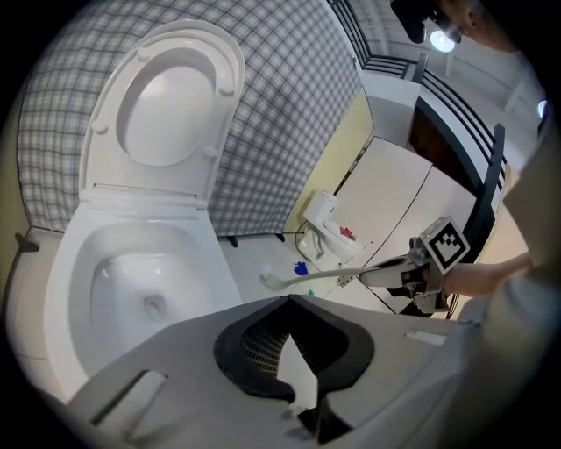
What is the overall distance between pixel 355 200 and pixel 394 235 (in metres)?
0.657

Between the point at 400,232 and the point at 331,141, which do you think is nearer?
the point at 331,141

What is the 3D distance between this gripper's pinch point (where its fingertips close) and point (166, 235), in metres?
0.355

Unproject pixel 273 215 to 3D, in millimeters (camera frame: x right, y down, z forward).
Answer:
(-78, -87, 1141)

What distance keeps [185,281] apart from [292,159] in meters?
0.919

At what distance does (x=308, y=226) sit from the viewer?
1405mm

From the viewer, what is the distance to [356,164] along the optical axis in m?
1.593

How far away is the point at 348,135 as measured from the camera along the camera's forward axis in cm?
111.1

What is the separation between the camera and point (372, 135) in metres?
1.419

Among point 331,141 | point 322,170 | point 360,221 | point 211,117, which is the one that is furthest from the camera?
point 360,221

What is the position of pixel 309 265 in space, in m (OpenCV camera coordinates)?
(0.269, 0.387, 1.237)

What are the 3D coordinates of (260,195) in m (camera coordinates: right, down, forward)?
(-0.148, -0.212, 0.906)

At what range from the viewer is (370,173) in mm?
1484

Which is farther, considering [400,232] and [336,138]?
[400,232]

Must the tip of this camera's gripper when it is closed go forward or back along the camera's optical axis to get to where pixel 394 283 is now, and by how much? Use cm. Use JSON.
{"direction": "forward", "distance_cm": 6.3}

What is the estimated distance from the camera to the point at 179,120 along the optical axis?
0.251m

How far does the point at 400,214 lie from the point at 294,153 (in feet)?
4.638

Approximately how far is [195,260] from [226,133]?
1.184 ft

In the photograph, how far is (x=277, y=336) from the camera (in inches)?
3.14

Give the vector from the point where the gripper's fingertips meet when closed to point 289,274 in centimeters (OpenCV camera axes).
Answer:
(5.3, 33.0, 89.6)

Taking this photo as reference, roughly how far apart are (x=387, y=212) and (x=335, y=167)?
840 mm

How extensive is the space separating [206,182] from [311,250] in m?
1.184

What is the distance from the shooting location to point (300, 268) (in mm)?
1113

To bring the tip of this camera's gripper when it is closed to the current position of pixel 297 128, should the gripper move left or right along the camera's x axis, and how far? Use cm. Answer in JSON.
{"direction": "right", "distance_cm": 9.2}

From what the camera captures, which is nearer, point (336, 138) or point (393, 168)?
point (336, 138)

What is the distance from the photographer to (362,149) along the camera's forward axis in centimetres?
147.2

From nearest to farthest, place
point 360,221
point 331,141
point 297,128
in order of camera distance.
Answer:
point 297,128, point 331,141, point 360,221
